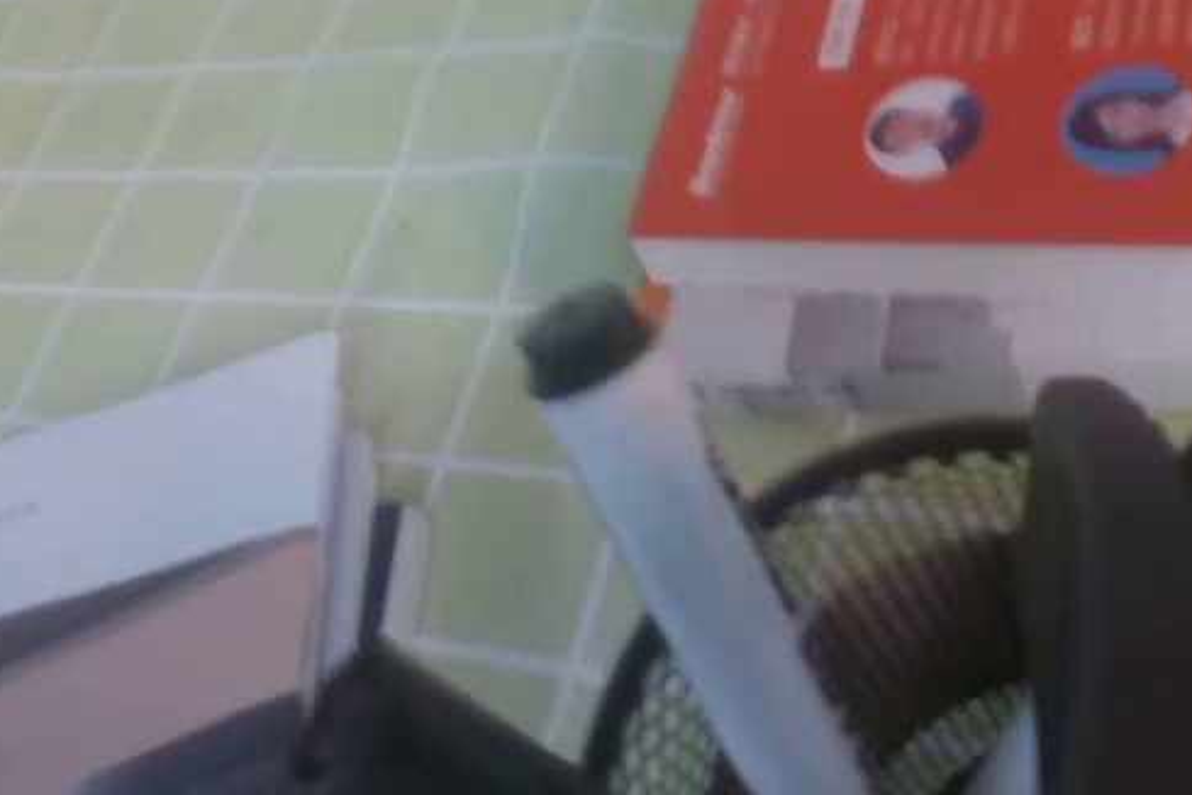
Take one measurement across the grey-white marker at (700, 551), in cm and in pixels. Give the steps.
Physical size: about 1.3 cm
Edges: (639, 584), (747, 526)
Size in pixels = sqrt((747 - 639)^2 + (584 - 526)^2) = 123 px
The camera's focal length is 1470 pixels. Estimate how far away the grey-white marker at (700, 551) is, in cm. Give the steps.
Depth = focal length * physical size / size in pixels = 1470 * 1.3 / 123 = 15.5 cm
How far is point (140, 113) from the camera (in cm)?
46.9
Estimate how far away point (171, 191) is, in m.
0.44
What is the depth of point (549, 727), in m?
0.29
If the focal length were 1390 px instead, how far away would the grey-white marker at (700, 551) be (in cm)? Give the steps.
Depth = focal length * physical size / size in pixels = 1390 * 1.3 / 123 = 14.7 cm
